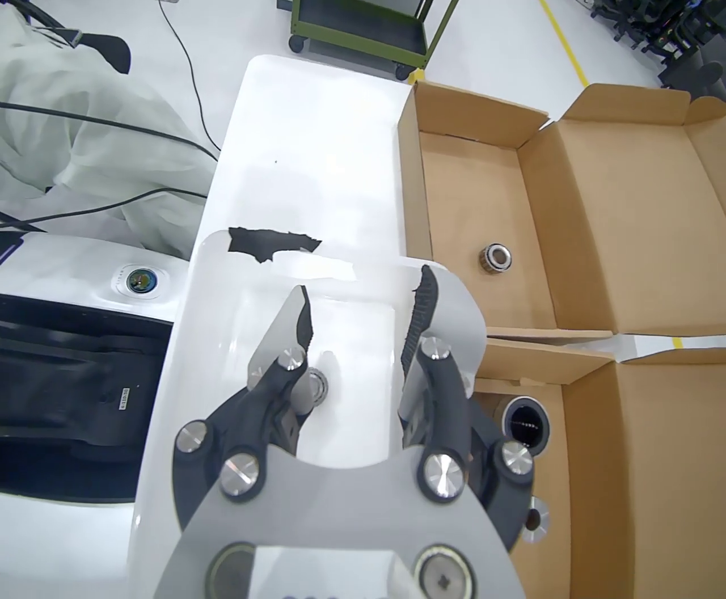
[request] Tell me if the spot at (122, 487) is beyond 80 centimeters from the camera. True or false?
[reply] False.
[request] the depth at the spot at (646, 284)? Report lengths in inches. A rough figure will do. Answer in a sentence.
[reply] The spot at (646, 284) sits 11 inches from the camera.
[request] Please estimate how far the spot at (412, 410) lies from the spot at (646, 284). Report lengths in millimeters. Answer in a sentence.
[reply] A string stretched from the spot at (412, 410) to the spot at (646, 284) would measure 372 millimeters.
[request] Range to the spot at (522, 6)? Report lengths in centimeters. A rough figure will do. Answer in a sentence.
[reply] The distance between the lens and the spot at (522, 6) is 181 centimeters.
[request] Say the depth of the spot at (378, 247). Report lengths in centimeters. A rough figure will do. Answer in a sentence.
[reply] The range from the camera to the spot at (378, 247) is 32 centimeters.
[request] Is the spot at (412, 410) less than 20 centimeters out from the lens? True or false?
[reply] True.
